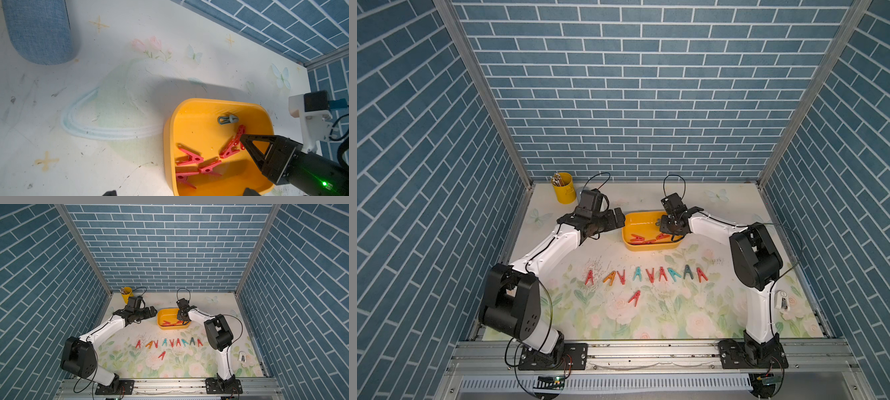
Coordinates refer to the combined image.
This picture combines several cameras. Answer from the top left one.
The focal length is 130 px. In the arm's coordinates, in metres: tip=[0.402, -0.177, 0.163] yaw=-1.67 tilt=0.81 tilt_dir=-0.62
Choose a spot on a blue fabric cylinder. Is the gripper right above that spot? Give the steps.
Blue fabric cylinder: pixel (38, 24)
Where the gripper would land: (138, 165)
Gap right in the image: about -0.138 m
Gap up in the image: about 0.169 m
Image right, in the arm's axes = (cos(yaw), sin(yaw)) = (cos(-1.67), sin(-1.67)) = (-0.099, -0.995)
Image up, in the arm's axes = (-sin(yaw), cos(yaw)) = (0.995, -0.099)
Move = gap right * image right + gap up * image up = -0.138 * (-0.099, -0.995) + 0.169 * (0.995, -0.099) = (0.182, 0.121) m
Target = tip + move = (0.402, -0.177) + (0.182, 0.121) = (0.584, -0.056) m
Length of the move = sqrt(0.182^2 + 0.121^2) = 0.219 m
Lined up (within 0.02 m)? 0.219 >= 0.02, so no
